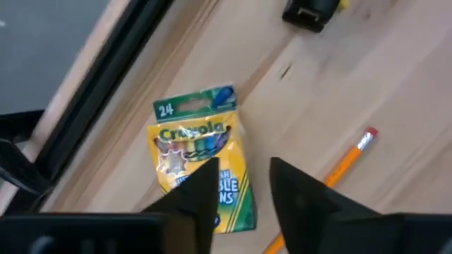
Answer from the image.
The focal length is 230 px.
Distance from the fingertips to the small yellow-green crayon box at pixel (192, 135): 3.6 inches.
